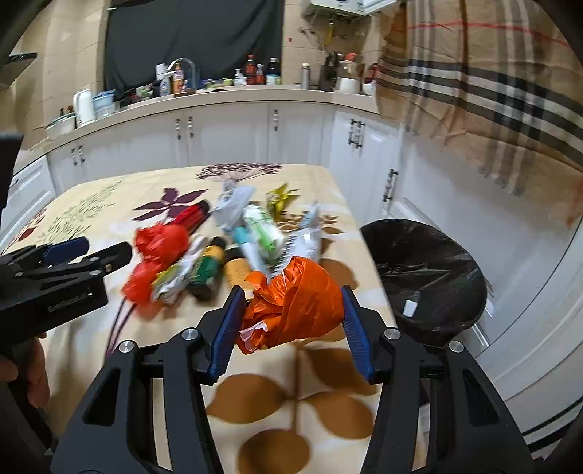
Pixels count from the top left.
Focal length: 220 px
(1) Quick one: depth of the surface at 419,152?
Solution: 53.2 cm
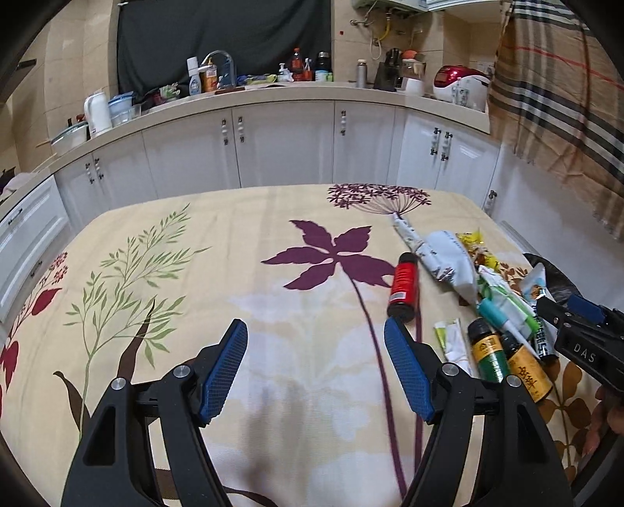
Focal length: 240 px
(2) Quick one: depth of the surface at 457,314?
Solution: 18.2 cm
